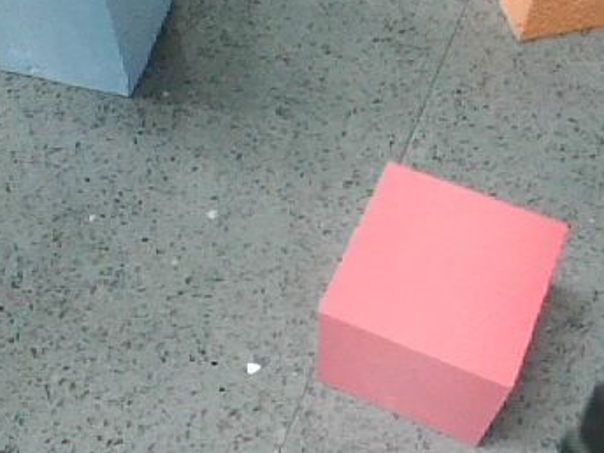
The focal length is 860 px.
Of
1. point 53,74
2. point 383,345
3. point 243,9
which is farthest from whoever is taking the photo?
point 243,9

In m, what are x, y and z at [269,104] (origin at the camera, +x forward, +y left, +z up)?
(0.374, 0.014, 0.052)

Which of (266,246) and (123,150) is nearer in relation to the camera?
(266,246)

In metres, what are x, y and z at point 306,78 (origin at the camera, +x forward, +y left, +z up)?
(0.381, -0.002, 0.064)

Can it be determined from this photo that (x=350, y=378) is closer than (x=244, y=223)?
Yes

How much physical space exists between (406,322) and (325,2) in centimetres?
19.9

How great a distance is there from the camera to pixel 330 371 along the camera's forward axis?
0.294 m

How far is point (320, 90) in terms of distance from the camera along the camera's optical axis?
0.378 meters

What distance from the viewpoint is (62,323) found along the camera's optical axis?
320mm

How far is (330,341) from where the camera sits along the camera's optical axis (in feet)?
0.893

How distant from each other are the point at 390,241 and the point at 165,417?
103mm

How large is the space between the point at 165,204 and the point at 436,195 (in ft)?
0.392

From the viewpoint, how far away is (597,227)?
34.3cm

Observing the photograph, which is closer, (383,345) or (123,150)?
(383,345)

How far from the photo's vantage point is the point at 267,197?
0.349m

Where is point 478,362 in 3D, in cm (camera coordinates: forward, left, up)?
(24.9, -5.1, -3.9)

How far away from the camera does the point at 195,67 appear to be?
38.4 cm

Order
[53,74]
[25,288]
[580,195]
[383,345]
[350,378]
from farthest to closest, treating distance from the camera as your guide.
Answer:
[53,74], [580,195], [25,288], [350,378], [383,345]

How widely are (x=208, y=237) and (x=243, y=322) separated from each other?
40mm

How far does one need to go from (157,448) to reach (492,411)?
115 millimetres

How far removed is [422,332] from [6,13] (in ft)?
0.695

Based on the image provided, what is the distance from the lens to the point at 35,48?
363 millimetres

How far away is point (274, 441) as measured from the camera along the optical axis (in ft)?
0.974
